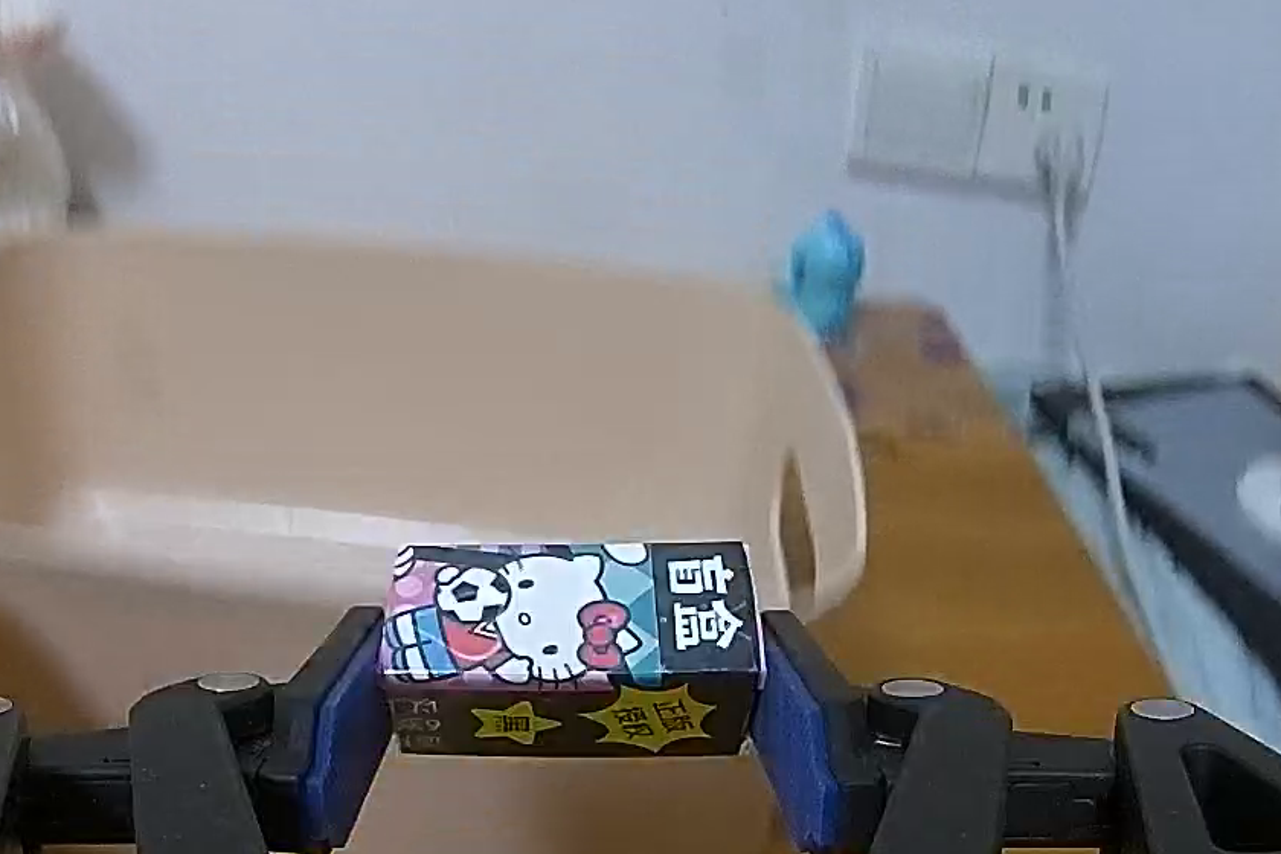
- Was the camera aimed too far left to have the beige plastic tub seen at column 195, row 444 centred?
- No
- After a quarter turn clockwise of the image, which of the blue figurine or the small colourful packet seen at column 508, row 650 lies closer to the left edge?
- The small colourful packet
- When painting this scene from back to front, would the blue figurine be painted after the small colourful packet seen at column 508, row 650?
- No
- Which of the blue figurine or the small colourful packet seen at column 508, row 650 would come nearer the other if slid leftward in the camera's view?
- The blue figurine
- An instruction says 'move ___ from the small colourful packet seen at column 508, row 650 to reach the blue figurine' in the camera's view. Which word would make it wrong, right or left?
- Left
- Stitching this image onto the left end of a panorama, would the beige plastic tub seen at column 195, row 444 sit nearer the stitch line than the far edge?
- No
